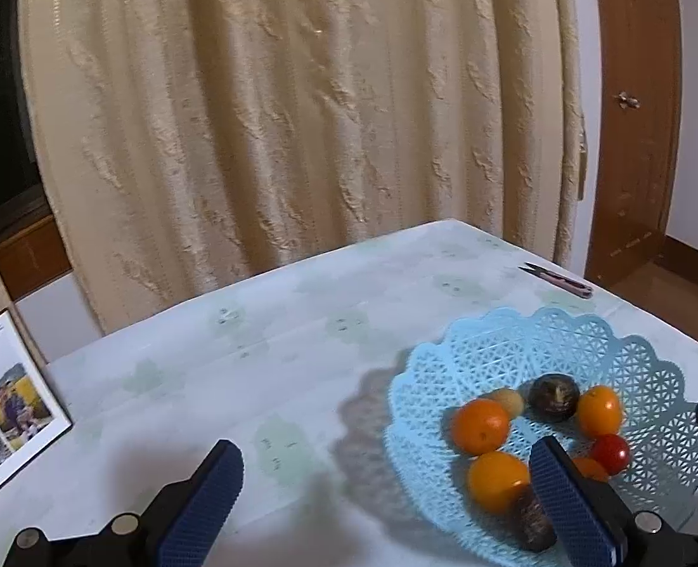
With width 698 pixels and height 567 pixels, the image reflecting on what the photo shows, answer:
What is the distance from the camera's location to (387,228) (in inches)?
34.69

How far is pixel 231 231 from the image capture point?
72.5 centimetres

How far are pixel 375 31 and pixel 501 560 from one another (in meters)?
0.838

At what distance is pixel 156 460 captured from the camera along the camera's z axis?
0.897ft

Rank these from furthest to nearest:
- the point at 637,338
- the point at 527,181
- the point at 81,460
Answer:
the point at 527,181
the point at 81,460
the point at 637,338

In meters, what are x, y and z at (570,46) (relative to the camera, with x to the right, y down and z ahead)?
(0.523, -0.619, 0.730)

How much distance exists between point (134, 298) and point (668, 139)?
2.390 metres

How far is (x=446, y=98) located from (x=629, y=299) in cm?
153.7

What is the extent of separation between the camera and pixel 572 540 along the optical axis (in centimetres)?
6.4

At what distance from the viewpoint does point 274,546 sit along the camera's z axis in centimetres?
20.2

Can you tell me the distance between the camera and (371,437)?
0.892 feet

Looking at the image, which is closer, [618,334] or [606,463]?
[606,463]

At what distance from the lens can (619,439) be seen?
19.5cm

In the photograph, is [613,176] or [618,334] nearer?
[618,334]

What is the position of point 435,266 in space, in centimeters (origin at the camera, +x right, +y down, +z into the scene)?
(10.8, -2.2, 48.4)

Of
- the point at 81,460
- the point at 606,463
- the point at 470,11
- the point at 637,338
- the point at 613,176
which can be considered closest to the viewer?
the point at 606,463

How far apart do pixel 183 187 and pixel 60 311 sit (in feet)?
1.234

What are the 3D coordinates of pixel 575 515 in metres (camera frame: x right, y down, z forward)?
(0.051, 0.051, 0.065)

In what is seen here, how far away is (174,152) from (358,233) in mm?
365

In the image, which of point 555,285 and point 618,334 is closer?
point 618,334

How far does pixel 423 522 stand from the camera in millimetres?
203

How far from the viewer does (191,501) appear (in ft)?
0.244

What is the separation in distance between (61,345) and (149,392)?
0.481 meters
